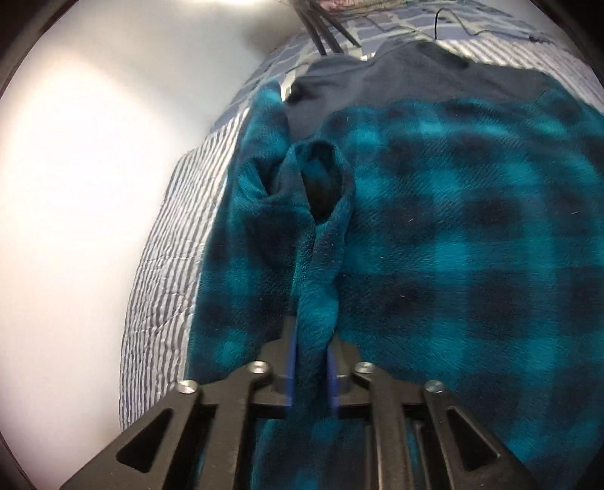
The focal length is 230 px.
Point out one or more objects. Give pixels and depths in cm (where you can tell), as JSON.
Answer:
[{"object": "quilt", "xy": [170, 241], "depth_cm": 34.4}, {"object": "jacket", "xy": [472, 227], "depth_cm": 11.4}, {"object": "white wall", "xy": [76, 187]}]

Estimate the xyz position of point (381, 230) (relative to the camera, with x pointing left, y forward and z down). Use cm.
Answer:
(-5.0, 14.4, -1.8)

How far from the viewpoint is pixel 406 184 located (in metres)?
0.14

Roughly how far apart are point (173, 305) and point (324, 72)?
374 mm

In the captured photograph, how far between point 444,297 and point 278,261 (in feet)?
0.35

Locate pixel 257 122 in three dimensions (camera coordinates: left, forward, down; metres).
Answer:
(0.043, 0.191, -0.128)

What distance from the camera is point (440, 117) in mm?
140

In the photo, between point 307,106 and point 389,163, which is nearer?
point 389,163

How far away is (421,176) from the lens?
14.1 centimetres

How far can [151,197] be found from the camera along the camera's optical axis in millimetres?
486

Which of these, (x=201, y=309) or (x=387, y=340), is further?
(x=201, y=309)

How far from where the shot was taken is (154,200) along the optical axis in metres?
0.49

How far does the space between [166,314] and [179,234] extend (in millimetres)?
126

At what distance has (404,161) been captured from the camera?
151 millimetres

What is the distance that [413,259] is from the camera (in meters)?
0.13

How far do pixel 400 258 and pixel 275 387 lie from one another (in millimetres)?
101

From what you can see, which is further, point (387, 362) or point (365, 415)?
point (387, 362)

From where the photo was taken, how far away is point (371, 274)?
5.47 inches
